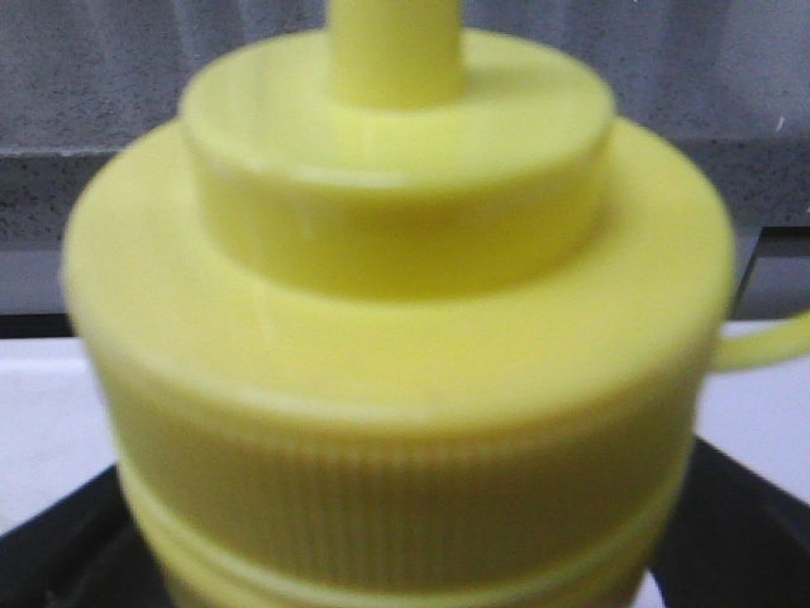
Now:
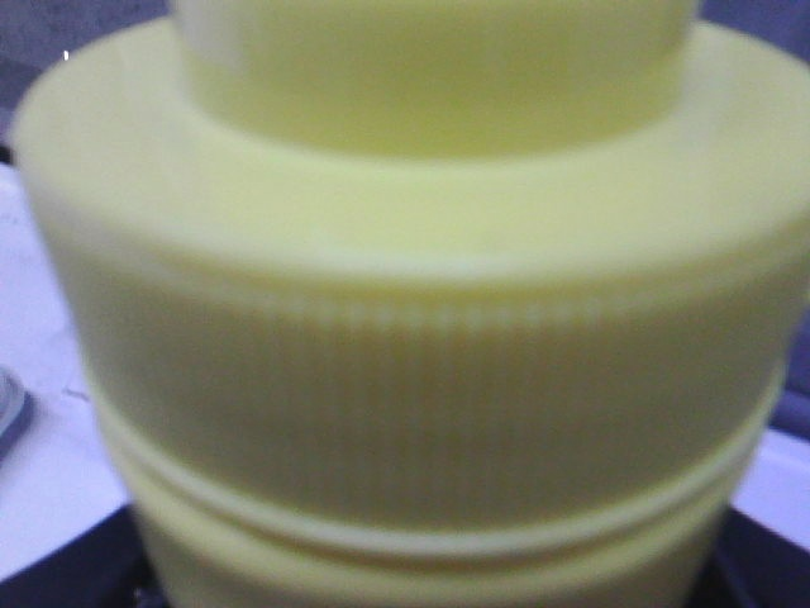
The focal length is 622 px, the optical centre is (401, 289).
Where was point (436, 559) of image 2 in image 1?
out of view
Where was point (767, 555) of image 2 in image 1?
on the gripper
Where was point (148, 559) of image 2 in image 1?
on the gripper
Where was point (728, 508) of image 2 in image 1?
on the gripper
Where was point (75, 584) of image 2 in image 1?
on the gripper
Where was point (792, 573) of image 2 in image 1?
on the gripper
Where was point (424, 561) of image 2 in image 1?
out of view
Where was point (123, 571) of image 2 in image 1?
on the gripper
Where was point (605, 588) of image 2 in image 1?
on the gripper
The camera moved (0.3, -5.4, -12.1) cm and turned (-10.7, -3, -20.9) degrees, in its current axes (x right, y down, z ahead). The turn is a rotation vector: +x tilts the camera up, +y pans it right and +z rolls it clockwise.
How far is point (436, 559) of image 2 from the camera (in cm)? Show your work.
Same point in image 1: out of view, so can't triangulate
Depth ~ 8.2 cm
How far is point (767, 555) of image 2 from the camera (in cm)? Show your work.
Same point in image 1: it moves with the camera, so can't triangulate
Depth ~ 7.0 cm
